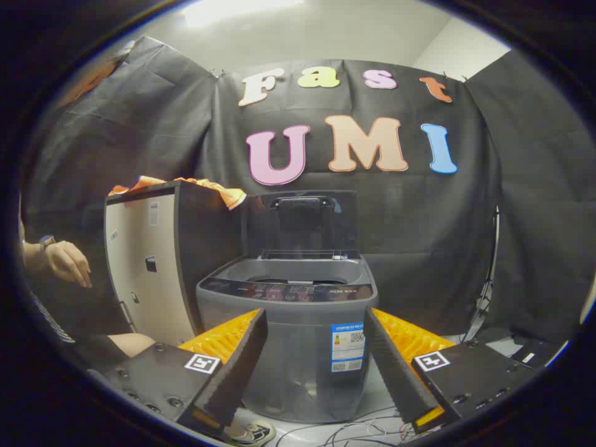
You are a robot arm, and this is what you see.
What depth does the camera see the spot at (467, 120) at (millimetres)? Roughly 639 millimetres.
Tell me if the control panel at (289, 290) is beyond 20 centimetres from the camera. Yes.
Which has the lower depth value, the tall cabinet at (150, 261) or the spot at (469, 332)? That would be the tall cabinet at (150, 261).
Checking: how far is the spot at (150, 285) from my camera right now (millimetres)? Looks like 363 millimetres.
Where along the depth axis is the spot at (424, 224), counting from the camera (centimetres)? About 70.5 centimetres from the camera.
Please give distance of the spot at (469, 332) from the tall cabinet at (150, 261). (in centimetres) About 139.4 centimetres.
